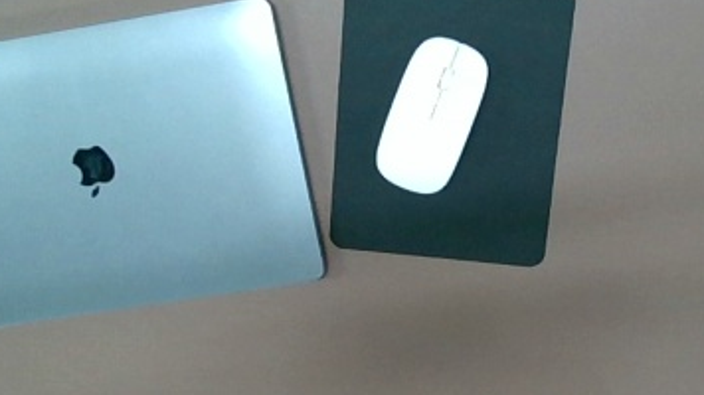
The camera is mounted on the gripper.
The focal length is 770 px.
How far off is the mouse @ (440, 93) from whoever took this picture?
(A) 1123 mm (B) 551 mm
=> B
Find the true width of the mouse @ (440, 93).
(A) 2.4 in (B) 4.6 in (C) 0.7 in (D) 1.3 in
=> A
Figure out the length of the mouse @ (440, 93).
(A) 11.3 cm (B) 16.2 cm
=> A
